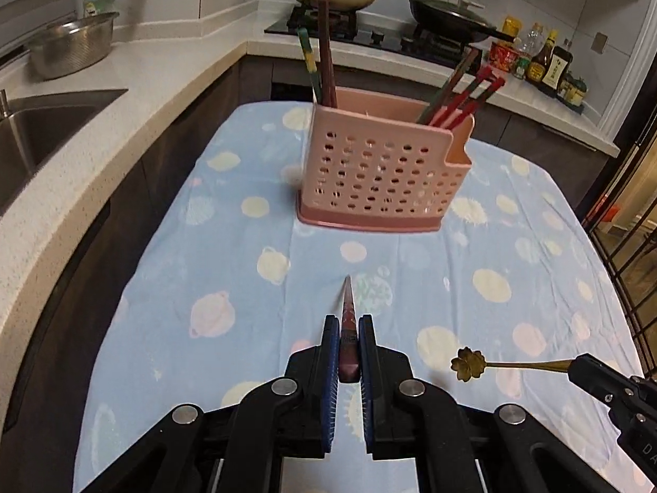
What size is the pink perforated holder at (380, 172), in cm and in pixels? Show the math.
Physical size ≈ 15.8 cm
Opposite edges: (376, 231), (398, 97)
Size in the image = √((398 - 376)² + (231 - 97)²) = 136 px
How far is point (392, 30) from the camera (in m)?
1.109
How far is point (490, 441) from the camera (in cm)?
6.1
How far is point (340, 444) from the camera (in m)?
0.218
